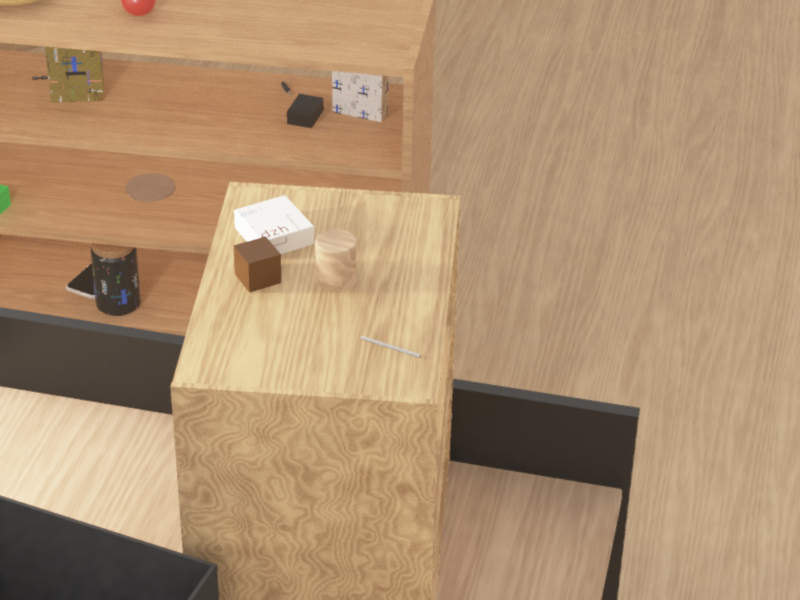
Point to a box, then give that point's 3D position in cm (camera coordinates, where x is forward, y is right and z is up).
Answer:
[275, 224], at (230.2, -15.0, 9.1)

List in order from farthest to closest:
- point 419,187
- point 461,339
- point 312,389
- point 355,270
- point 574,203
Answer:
point 574,203
point 461,339
point 419,187
point 355,270
point 312,389

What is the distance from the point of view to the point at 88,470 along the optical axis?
8.687ft

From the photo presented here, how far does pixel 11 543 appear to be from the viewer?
7.607ft

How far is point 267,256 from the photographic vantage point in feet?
7.297

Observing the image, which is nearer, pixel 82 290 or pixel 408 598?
pixel 408 598

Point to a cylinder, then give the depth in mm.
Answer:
(336, 260), 2214 mm

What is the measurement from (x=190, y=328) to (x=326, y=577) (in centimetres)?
33.8

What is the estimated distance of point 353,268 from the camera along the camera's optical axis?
2235mm

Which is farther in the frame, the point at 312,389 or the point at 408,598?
the point at 408,598

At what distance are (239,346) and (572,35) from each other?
11.762 ft

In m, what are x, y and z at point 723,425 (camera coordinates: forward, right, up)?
(4.181, 0.706, -0.274)

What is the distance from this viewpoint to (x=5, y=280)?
151.11 inches

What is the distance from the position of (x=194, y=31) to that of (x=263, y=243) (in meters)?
1.231

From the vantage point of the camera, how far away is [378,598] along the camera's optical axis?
226.3cm

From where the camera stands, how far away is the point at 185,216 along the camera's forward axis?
3.661m

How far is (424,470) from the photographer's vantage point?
2137mm

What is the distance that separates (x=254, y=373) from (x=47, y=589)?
444 mm

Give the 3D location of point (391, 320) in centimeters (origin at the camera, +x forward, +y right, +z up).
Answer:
(219.8, -1.0, -2.4)
